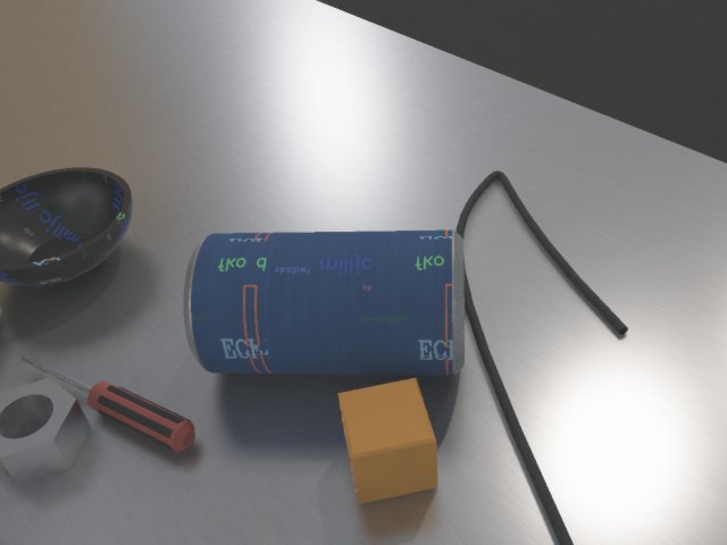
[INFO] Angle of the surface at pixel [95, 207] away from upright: 45°
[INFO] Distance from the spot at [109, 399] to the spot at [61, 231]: 16.4 centimetres
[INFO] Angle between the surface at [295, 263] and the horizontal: 16°
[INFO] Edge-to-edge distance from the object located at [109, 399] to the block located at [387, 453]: 6.6 centimetres
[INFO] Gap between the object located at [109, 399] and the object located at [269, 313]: 2.3 centimetres
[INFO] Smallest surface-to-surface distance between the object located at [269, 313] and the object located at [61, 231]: 7.4 centimetres
